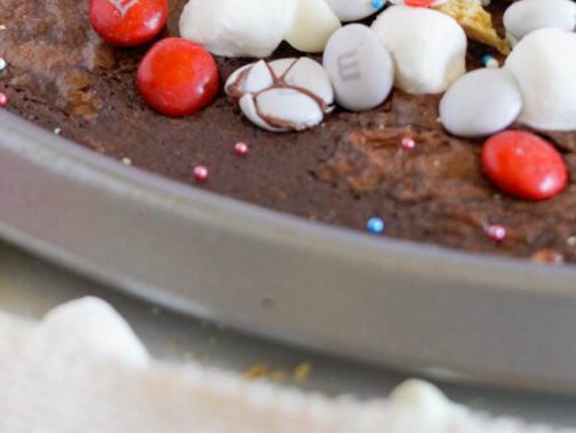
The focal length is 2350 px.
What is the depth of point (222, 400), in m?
0.299
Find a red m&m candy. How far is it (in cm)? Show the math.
Location: (176, 76)
Edge pixels: (137, 72), (218, 83)
Apparent size = √((218 - 137)² + (83 - 72)²) = 82 px
Physical size ≈ 1.3 cm
Depth = focal length × physical size / apparent size = 2350 × 1.3 / 82 = 37.3 cm
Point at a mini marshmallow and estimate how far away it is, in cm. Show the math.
Location: (238, 13)
Edge pixels: (184, 9), (291, 18)
Apparent size = √((291 - 184)² + (18 - 9)²) = 107 px
Physical size ≈ 1.7 cm
Depth = focal length × physical size / apparent size = 2350 × 1.7 / 107 = 37.3 cm
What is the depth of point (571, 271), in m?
0.330
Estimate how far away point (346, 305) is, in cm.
33.1
